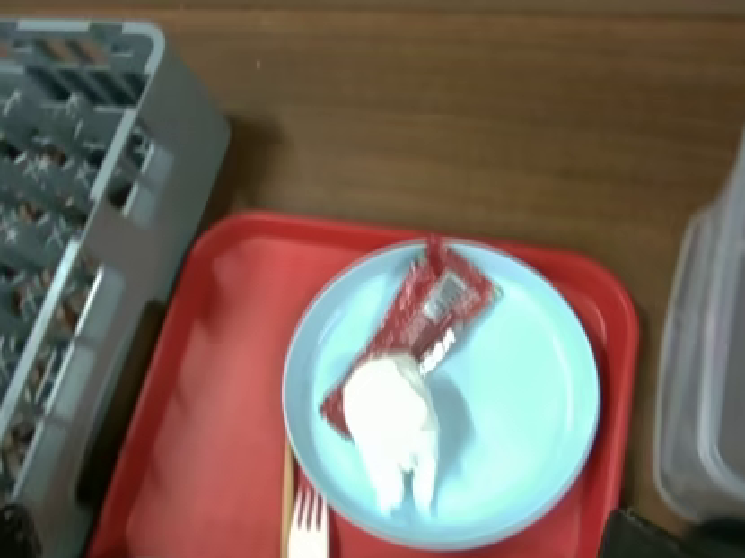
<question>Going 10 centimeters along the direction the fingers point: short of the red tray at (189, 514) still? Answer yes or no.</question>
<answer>yes</answer>
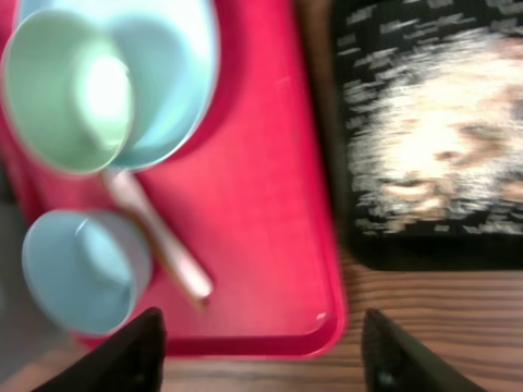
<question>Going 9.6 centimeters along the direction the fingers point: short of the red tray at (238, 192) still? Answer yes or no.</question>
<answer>yes</answer>
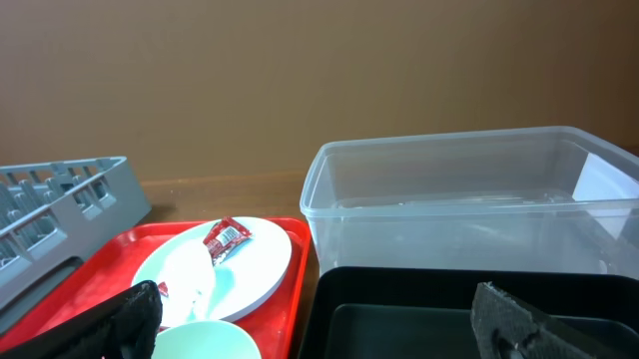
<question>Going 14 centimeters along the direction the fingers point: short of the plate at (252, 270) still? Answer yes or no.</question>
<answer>yes</answer>
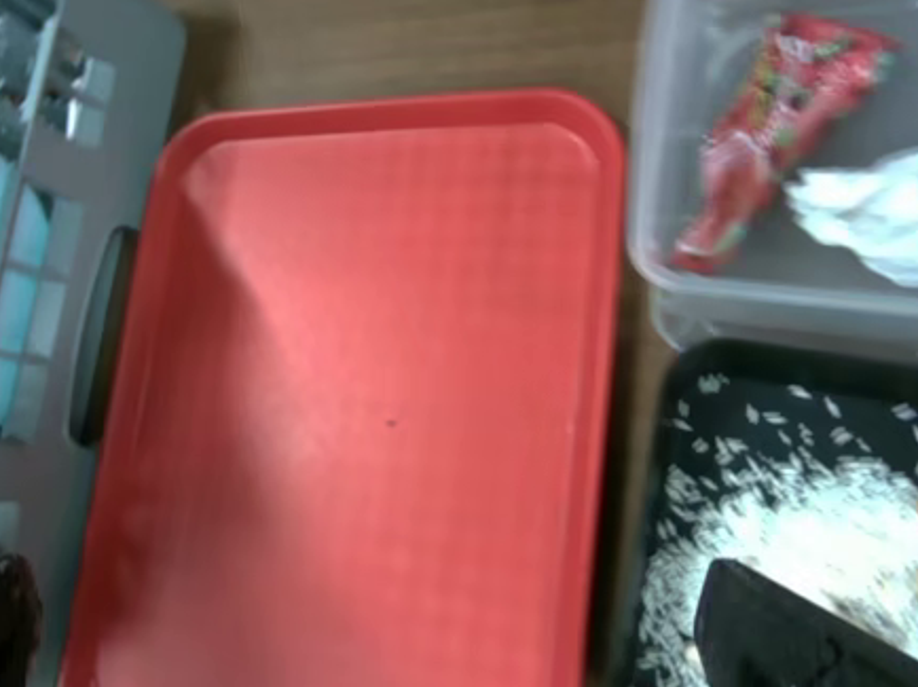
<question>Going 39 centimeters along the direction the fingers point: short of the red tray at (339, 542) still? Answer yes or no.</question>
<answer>no</answer>
